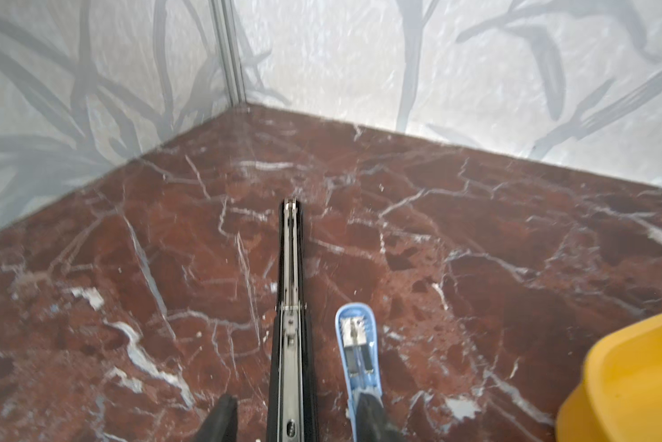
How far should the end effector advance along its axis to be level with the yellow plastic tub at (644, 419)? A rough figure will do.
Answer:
6cm
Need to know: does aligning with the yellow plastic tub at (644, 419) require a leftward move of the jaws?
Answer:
no
